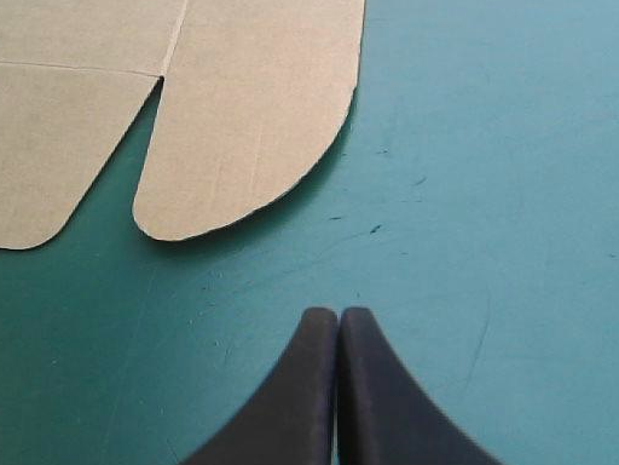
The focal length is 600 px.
How far does the camera sit from the spot at (362, 181), in centimetres? Just the number.
=> 26.3
the teal-green cover at pixel (525, 173) further than 14 centimeters from cam
Yes or no?
=> yes
For this image, determine the depth of the spot at (24, 179). Measure in centimetres. Just the number.
=> 27.6
